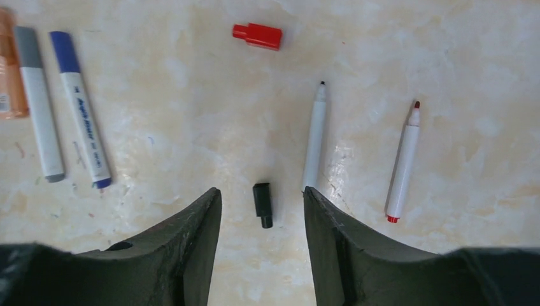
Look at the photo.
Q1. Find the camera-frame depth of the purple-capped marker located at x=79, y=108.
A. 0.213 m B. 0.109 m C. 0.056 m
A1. A. 0.213 m

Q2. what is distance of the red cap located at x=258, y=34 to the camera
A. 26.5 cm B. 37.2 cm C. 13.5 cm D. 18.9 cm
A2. D. 18.9 cm

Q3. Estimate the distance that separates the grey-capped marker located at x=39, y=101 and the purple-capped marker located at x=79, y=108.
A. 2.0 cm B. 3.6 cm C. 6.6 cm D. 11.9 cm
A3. B. 3.6 cm

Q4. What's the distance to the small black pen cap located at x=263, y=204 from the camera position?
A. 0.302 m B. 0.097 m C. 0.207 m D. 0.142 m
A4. C. 0.207 m

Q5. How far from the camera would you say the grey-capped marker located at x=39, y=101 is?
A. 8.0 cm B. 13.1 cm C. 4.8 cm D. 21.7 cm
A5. D. 21.7 cm

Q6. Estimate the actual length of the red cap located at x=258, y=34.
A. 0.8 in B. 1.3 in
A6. B. 1.3 in

